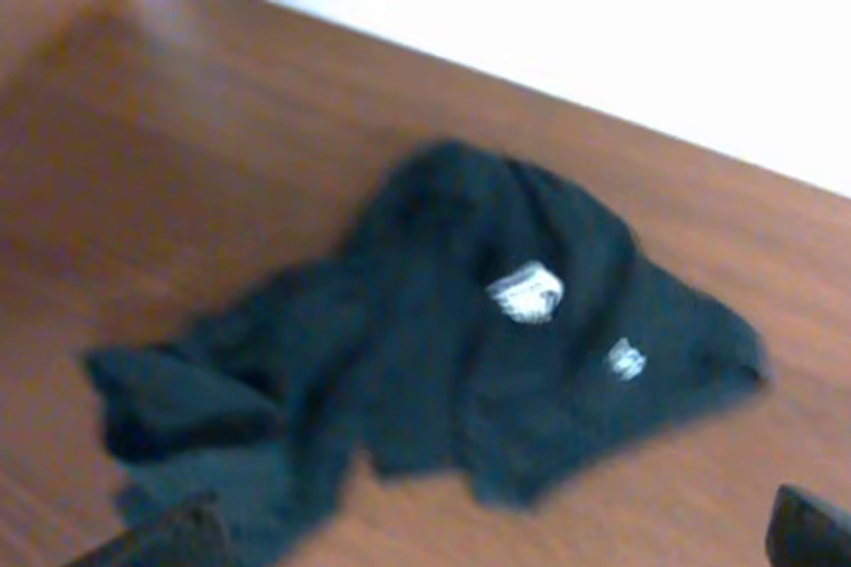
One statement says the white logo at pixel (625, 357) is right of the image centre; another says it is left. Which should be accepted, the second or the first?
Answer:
the first
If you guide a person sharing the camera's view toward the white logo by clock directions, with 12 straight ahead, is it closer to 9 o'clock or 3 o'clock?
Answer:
3 o'clock
